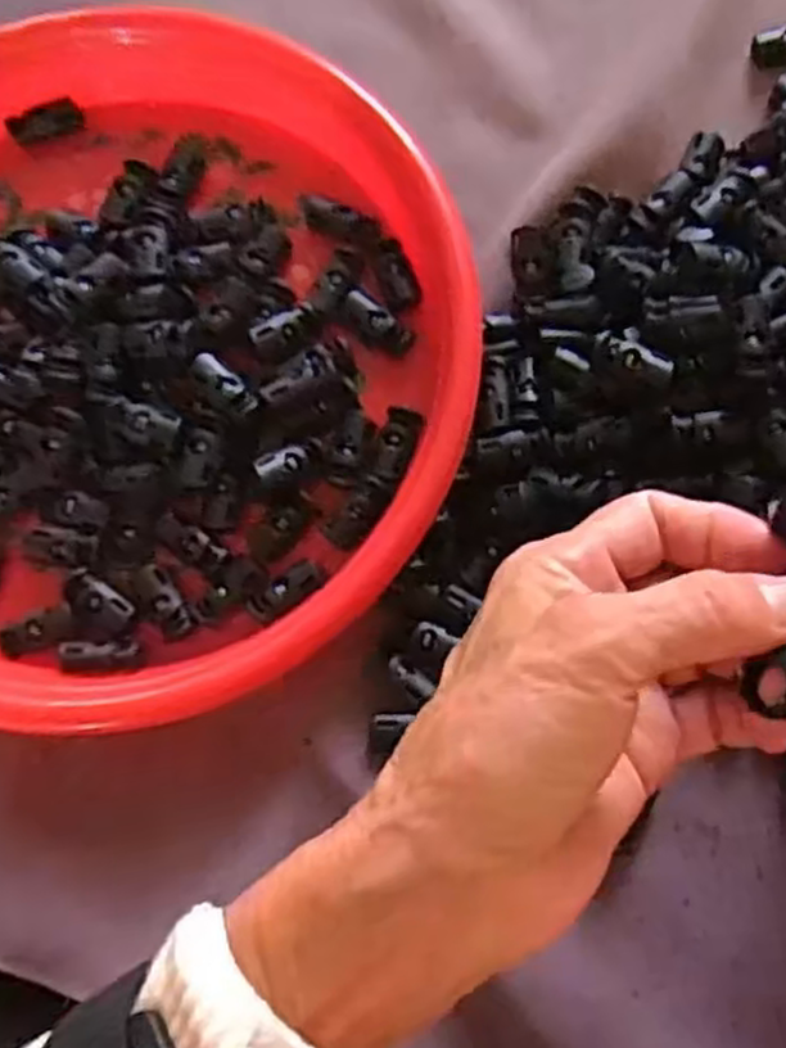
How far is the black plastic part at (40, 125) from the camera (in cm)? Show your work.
Endpoints: (8, 136), (83, 111)
Real size ~ 3.0 cm
Apparent size = sqrt((83 - 8)**2 + (136 - 111)**2) = 79 px
Focal length ~ 970 px
Distance = focal length * real size / apparent size = 970 * 3.0 / 79 = 36.8 cm
